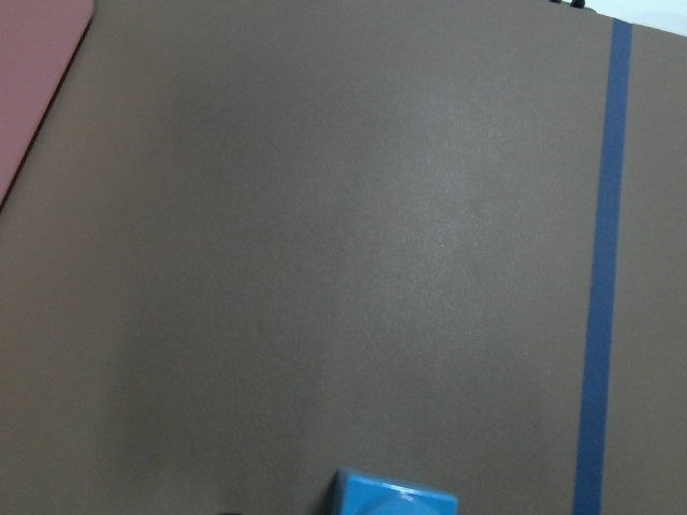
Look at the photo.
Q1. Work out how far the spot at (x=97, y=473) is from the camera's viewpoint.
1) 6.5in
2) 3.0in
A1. 1

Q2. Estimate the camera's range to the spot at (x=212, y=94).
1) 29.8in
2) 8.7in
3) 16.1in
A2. 2

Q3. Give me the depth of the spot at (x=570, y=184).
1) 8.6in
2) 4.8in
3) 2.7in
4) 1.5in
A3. 1

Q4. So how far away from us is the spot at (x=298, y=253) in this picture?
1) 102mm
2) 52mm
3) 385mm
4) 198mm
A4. 4

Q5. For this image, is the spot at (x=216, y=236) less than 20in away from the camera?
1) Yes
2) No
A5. 1

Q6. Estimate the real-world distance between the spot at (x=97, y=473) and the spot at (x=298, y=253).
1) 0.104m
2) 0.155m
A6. 1

